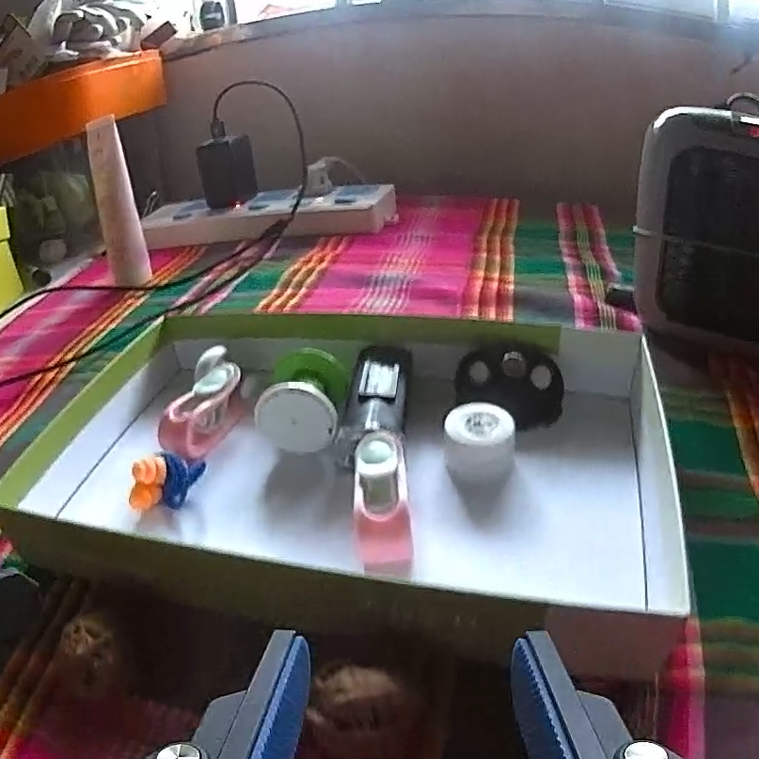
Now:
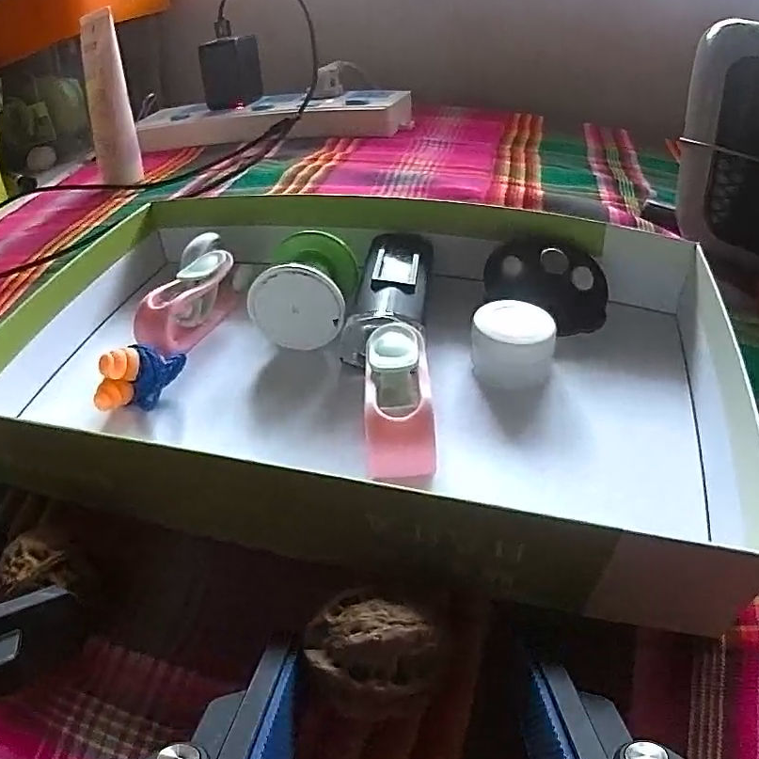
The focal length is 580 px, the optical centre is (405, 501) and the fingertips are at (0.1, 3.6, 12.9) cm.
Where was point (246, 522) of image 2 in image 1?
[261, 606]
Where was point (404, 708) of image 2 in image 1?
[382, 749]
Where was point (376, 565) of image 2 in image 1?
[361, 632]
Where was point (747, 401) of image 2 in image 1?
[671, 484]
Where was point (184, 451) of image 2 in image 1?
[208, 551]
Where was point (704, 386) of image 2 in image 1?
[645, 468]
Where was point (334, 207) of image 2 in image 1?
[325, 323]
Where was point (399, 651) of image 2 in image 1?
[373, 705]
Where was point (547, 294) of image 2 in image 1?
[510, 394]
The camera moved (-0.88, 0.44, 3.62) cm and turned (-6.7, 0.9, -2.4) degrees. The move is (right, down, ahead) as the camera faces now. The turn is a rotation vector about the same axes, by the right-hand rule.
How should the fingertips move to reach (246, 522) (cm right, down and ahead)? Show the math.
In image 1: (261, 606)
Lens distortion: small
With the camera's turn undone = (261, 606) rotated by (6.7, -0.9, 2.4) degrees = (250, 531)
Disparity in y = 531 − 522 = 9 px, too small to triangulate
Depth ≈ 13.4 cm
Right of the camera = (x − centre x) × depth / focal length = (246 − 405) × 13.4 / 580 = -3.7 cm
Down from the camera = (y − centre y) × depth / focal length = (522 − 501) × 13.4 / 580 = 0.5 cm
Offset = (right, down, depth) − fingertips = (-3.7, 0.5, 13.4) − (0.1, 3.6, 12.9) = (-3.8, -3.1, 0.5) cm
Would closing now pinch that exact spot? no
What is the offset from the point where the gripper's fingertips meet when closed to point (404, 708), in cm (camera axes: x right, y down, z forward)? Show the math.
In image 1: (382, 749)
Lens distortion: too large to triangulate
Depth ≈ 11.0 cm
Right of the camera ≈ 0.0 cm
Down from the camera ≈ 4.1 cm
Offset = (right, down, depth) − fingertips = (0.0, 4.1, 11.0) − (0.1, 3.6, 12.9) = (-0.1, 0.5, -1.9) cm
Would closing now pinch that exact spot? yes
